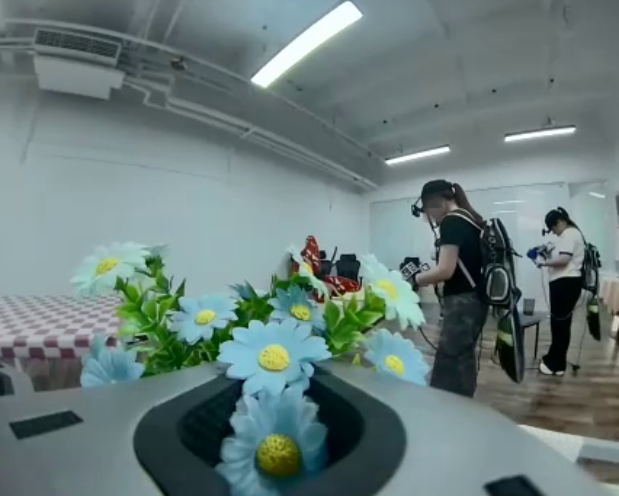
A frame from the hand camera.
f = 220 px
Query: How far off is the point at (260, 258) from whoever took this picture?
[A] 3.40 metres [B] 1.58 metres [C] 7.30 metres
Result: A
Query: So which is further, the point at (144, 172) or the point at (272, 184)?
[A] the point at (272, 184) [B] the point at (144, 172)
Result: A
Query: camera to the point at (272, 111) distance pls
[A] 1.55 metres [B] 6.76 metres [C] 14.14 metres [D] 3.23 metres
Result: D
